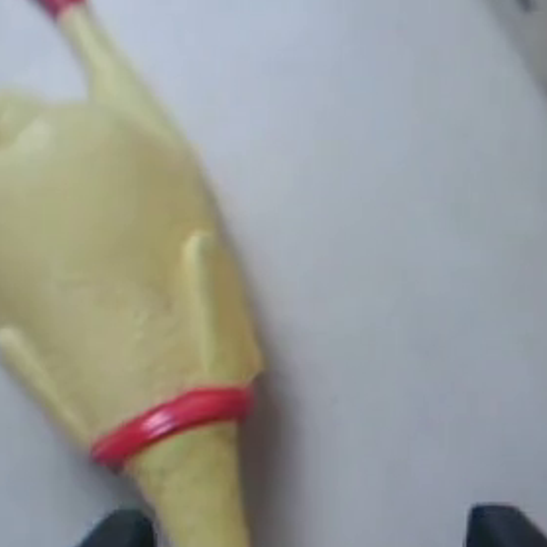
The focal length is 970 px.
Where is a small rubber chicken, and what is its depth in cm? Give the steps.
Location: (101, 266)
Opposite edges: (58, 422), (256, 348)
Apparent span = √((256 − 58)² + (422 − 348)²) = 211 px
True span ≈ 6.6 cm
Distance from the camera = focal length × true span ÷ apparent span = 970 × 6.6 ÷ 211 = 30.3 cm
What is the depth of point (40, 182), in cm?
29.6
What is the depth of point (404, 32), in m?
0.390
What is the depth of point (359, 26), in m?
0.393
